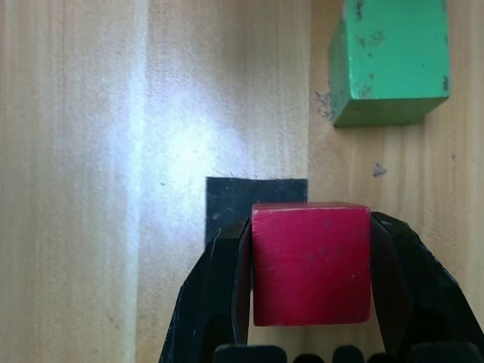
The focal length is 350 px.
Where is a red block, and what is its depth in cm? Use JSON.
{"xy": [310, 246], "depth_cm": 11.4}
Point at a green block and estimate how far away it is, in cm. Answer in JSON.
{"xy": [388, 55], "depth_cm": 13.1}
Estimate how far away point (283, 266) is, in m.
0.114
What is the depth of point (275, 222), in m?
0.114
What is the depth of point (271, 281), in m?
0.115
